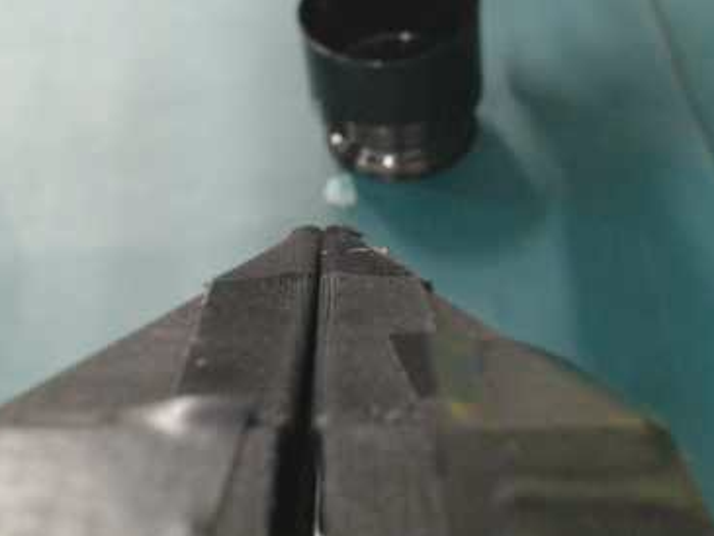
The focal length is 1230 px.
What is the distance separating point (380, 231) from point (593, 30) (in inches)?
6.05

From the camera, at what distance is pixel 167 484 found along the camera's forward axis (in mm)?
63

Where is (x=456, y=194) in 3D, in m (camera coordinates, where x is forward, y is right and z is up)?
(0.491, 0.040, 0.029)

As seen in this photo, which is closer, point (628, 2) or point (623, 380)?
point (623, 380)

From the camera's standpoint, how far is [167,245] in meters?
0.490

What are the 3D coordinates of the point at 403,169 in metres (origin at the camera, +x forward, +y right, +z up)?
(0.491, 0.019, 0.039)

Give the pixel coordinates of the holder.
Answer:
(394, 59)

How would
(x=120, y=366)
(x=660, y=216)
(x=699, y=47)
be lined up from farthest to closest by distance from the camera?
(x=699, y=47) > (x=660, y=216) > (x=120, y=366)

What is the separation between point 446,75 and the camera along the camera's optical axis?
1.492 feet

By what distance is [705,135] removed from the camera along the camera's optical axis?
0.498 meters

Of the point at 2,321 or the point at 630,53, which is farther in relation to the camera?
the point at 630,53

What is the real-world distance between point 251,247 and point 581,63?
172 millimetres

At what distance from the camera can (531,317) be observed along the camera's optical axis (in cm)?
44.4

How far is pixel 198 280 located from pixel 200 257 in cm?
1.3

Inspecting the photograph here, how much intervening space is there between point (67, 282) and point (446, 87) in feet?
0.544

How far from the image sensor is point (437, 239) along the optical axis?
47.5cm

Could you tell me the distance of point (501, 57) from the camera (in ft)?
1.797

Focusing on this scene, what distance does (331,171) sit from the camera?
1.666 ft
